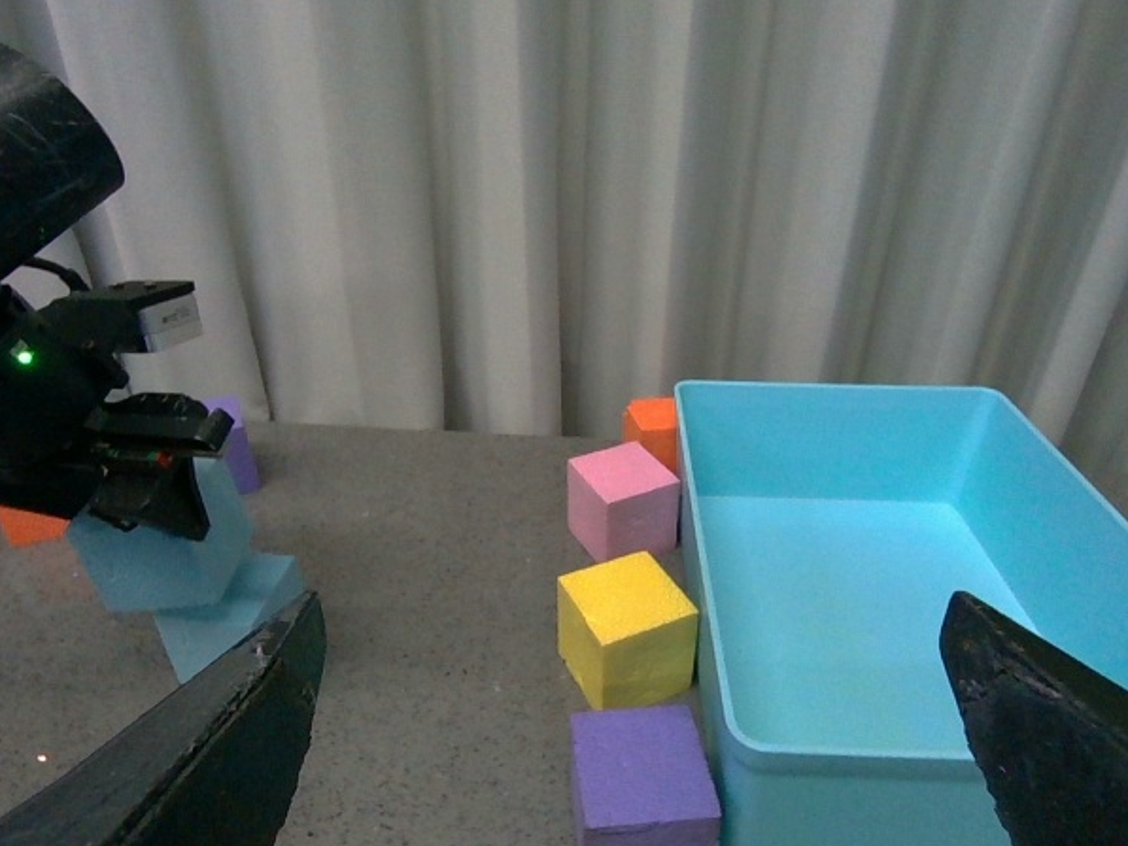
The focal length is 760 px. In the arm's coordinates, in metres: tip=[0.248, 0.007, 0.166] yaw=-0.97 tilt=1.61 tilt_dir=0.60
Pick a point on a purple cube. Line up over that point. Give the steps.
Purple cube: at (645, 803)
Spot straight below the gripper: below the picture
Offset right in the picture: about 0.024 m
Offset up in the picture: about 0.128 m
Picture right, in the arm's axes = (cos(yaw), sin(yaw)) = (cos(-0.97), sin(-0.97)) = (0.565, -0.825)
Picture up, in the arm's axes = (-sin(yaw), cos(yaw)) = (0.825, 0.565)
Move = offset right * picture right + offset up * picture up = 0.024 * (0.565, -0.825) + 0.128 * (0.825, 0.565) = (0.119, 0.053) m
Target = tip + move = (0.248, 0.007) + (0.119, 0.053) = (0.367, 0.060) m
Distance to move = sqrt(0.119^2 + 0.053^2) = 0.130 m
Lined up before moving (within 0.02 m)? 0.130 >= 0.02, so no
